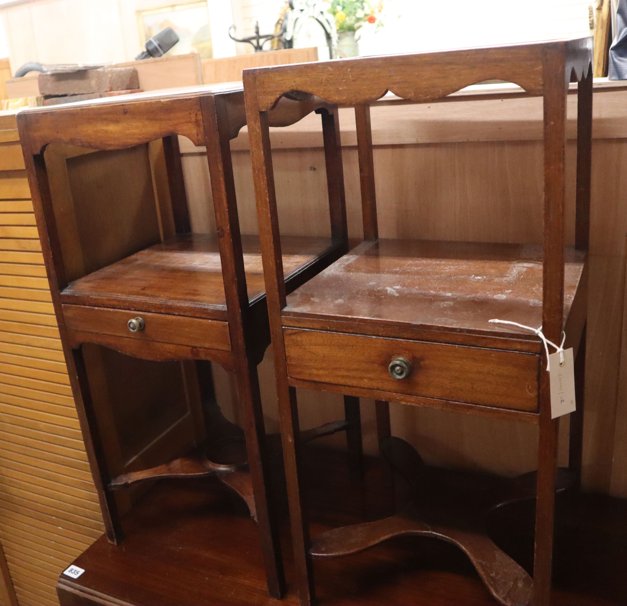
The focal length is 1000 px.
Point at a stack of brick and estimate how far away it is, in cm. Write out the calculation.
Position in the image: (86, 84)
Edge pixels: (39, 88), (138, 79)
Size in the image = sqrt((138 - 39)**2 + (88 - 79)**2) = 99 px
True size ~ 18.6 cm
Depth = focal length * true size / size in the image = 1000 * 18.6 / 99 = 187.9 cm
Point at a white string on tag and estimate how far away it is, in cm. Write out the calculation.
Position in the image: (541, 336)
Edge pixels: (489, 319), (563, 353)
Size in the image = sqrt((563 - 489)**2 + (353 - 319)**2) = 81 px
True size ~ 9.4 cm
Depth = focal length * true size / size in the image = 1000 * 9.4 / 81 = 116.0 cm
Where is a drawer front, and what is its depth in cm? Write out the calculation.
Position in the image: (424, 371)
Edge pixels: (285, 349), (537, 385)
Size in the image = sqrt((537 - 285)**2 + (385 - 349)**2) = 255 px
True size ~ 31.4 cm
Depth = focal length * true size / size in the image = 1000 * 31.4 / 255 = 123.1 cm
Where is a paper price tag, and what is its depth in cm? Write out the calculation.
Position in the image: (562, 384)
Edge pixels: (560, 416), (565, 349)
Size in the image = sqrt((565 - 560)**2 + (416 - 349)**2) = 67 px
True size ~ 7.9 cm
Depth = focal length * true size / size in the image = 1000 * 7.9 / 67 = 117.9 cm
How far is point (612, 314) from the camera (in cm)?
152.9
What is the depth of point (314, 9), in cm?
226.6
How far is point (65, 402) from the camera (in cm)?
168.2
